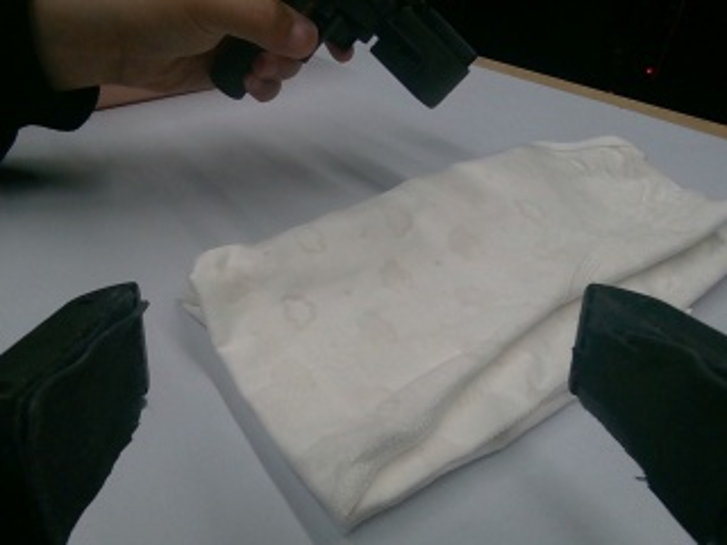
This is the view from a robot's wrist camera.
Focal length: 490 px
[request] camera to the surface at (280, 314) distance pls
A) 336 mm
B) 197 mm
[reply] B
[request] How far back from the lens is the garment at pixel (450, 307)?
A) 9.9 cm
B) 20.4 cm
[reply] B
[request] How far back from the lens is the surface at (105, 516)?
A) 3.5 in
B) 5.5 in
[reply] B
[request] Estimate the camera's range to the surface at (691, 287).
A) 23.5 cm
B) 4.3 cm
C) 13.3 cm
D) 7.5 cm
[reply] A
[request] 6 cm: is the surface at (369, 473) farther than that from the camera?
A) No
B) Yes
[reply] B
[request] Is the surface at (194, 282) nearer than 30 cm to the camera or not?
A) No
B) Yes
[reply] B
